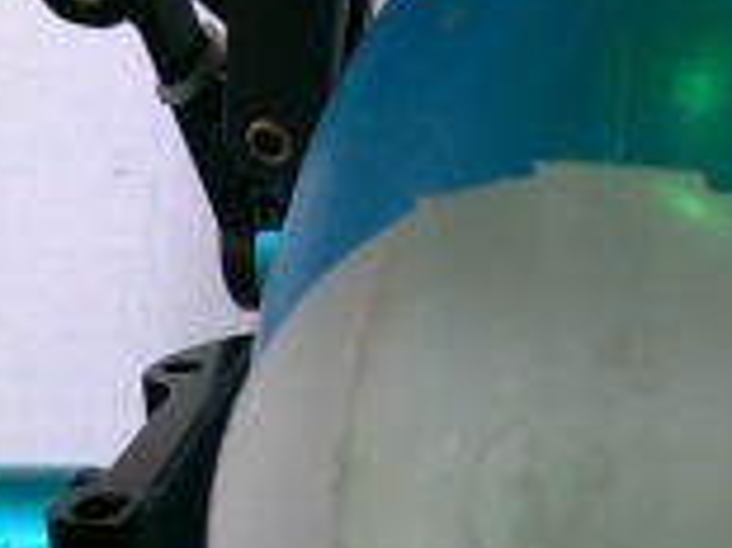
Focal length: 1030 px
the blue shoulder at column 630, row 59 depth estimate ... 66 mm
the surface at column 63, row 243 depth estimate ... 376 mm
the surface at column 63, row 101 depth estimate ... 384 mm
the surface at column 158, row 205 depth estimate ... 371 mm
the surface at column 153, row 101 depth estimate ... 377 mm
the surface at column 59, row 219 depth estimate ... 378 mm
